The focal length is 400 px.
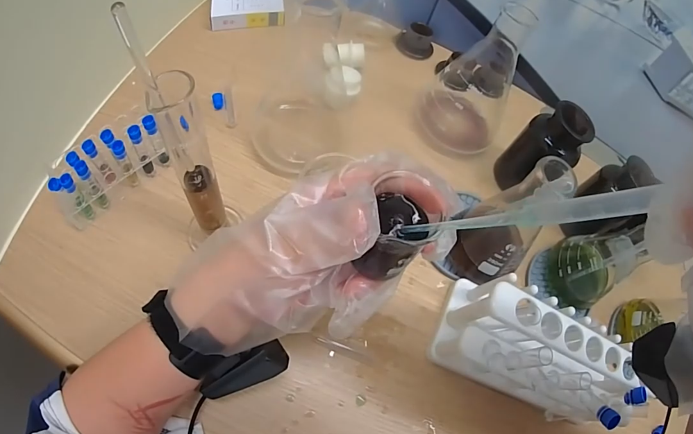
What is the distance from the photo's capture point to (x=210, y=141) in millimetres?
396

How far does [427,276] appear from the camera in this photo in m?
0.38

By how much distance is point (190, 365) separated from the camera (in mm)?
229

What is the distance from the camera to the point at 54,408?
22.1 cm

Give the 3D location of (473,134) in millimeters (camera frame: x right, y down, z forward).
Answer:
(149, -99, 444)

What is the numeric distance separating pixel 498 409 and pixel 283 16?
0.53 metres

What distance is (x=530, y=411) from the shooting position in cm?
33.8

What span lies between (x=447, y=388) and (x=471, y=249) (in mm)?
134

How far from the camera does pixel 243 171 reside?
1.268ft

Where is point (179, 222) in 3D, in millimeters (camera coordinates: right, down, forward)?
(-159, 3, 353)

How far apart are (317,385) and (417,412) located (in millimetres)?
95

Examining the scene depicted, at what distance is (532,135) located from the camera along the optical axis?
379mm

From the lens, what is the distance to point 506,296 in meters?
0.26

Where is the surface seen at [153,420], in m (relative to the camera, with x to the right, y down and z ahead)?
(-0.143, 0.147, 0.237)

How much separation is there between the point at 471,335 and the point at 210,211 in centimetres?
22.2

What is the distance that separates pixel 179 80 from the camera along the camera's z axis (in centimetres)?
42.4
